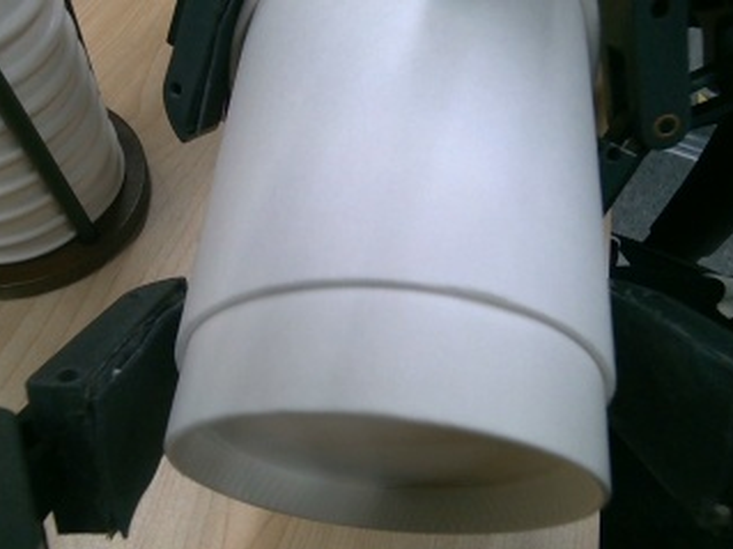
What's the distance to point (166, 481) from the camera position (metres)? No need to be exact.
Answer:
The depth is 0.17 m.
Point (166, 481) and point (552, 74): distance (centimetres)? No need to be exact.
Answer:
Looks like 17 cm.
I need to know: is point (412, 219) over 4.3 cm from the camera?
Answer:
Yep.
